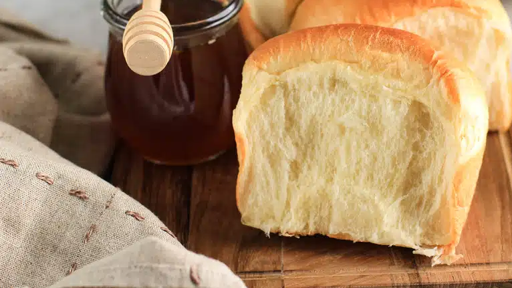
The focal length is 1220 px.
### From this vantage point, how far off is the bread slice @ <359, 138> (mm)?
539 mm

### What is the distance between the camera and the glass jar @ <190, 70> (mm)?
568 mm

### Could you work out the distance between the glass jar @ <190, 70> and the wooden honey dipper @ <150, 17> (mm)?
65 mm

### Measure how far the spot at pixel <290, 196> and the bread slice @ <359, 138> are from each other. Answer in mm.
42 mm

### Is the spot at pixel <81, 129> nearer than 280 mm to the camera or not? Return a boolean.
False

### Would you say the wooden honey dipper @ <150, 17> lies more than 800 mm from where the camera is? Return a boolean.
False

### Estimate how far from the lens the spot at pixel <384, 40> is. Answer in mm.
524 mm

